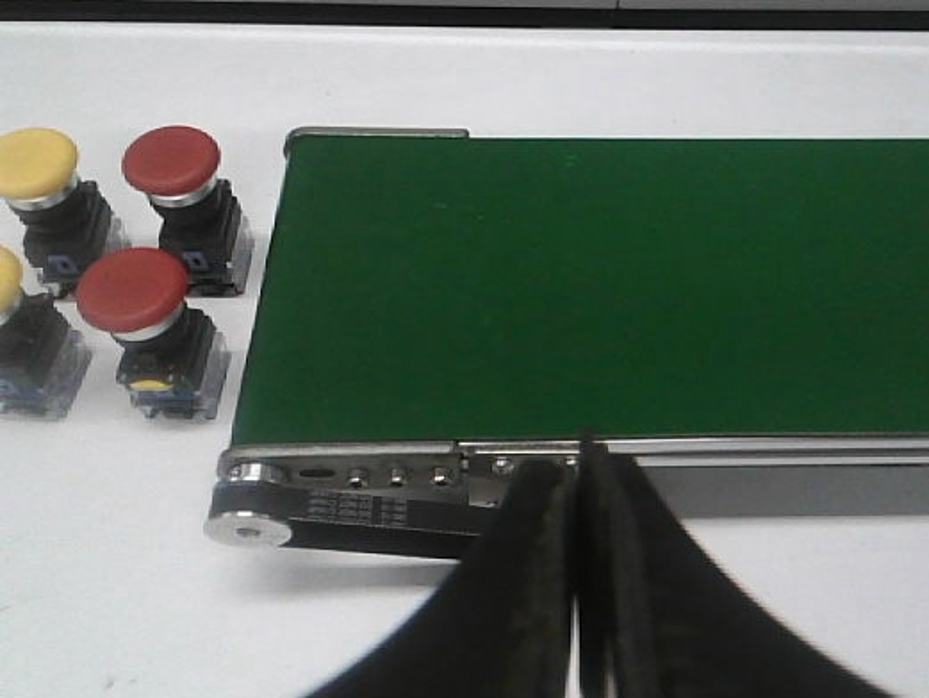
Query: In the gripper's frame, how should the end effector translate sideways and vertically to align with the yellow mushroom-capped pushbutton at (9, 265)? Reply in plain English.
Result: In the tool frame, pointing the fingers straight at the yellow mushroom-capped pushbutton at (9, 265) calls for a shift of 20.9 centimetres to the left and 2.7 centimetres down.
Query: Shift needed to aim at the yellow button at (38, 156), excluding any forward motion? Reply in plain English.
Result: It needs 21.7 centimetres to the left and 0.5 centimetres up.
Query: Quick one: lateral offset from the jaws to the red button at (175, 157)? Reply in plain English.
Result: 16.2 centimetres to the left, approximately.
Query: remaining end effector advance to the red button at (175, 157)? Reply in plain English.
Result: Still 27.5 centimetres.
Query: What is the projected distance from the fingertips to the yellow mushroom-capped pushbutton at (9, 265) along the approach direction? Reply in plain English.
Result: Looks like 22.7 centimetres.
